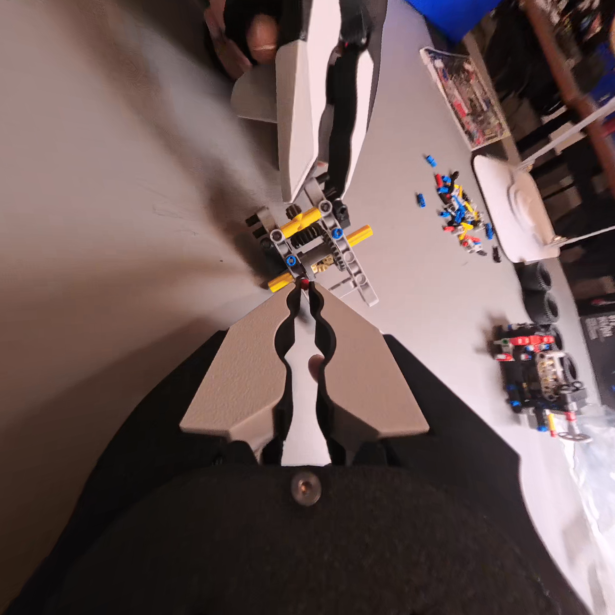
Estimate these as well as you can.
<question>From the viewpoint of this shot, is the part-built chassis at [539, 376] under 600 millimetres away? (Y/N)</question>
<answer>Y</answer>
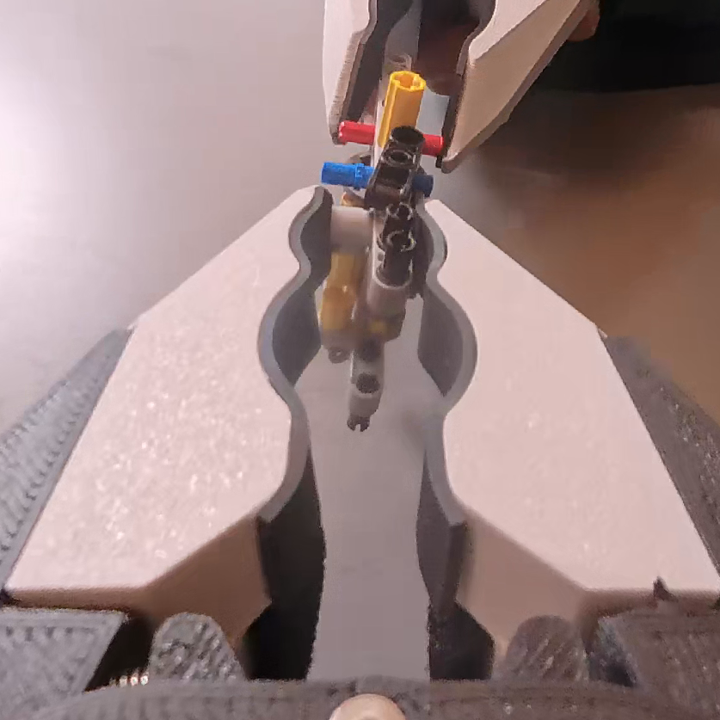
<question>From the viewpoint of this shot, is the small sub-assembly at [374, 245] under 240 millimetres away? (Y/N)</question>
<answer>Y</answer>
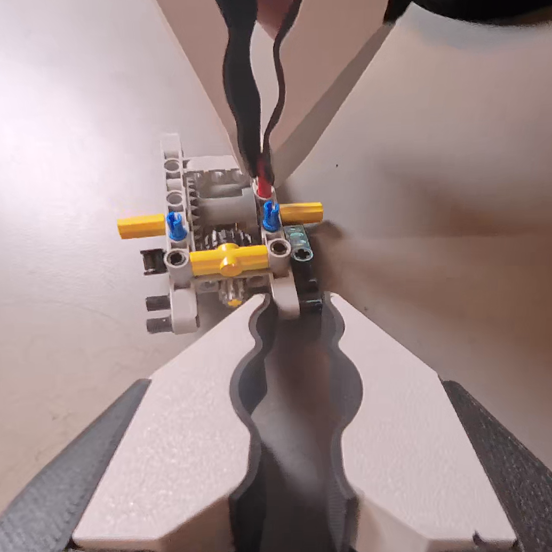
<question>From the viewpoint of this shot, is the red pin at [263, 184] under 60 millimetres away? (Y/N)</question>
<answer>N</answer>
